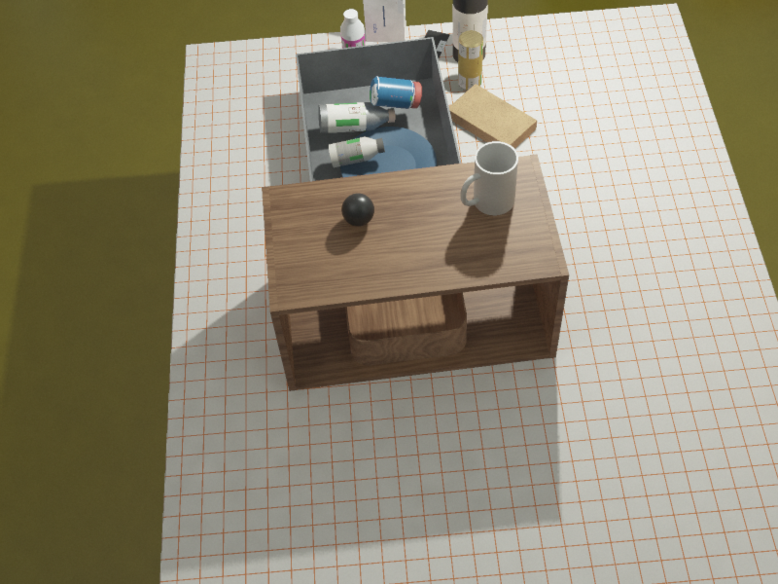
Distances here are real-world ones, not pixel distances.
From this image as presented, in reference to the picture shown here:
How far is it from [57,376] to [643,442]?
60.46 inches

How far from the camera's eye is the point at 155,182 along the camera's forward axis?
308.2 centimetres

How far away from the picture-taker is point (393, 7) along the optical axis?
7.910 ft

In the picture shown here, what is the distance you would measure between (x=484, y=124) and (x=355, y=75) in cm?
31.6

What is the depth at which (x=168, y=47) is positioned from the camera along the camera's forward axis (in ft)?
11.158

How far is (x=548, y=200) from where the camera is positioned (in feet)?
6.143

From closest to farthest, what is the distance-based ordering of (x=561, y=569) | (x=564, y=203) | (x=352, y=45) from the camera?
(x=561, y=569) → (x=564, y=203) → (x=352, y=45)

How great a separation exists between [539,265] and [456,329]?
218 mm

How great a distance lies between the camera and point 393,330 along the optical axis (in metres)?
2.028

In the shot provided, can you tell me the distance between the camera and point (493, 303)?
2.057 m

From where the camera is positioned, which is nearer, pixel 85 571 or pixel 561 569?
pixel 561 569

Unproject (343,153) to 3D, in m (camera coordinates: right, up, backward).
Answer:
(-0.094, 0.287, -2.223)

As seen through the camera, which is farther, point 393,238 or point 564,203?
point 564,203

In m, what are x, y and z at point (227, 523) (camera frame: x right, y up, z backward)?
(-0.277, -0.395, -1.840)

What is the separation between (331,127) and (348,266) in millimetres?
555

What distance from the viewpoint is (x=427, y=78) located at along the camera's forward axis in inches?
95.30

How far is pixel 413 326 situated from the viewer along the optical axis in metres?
2.031
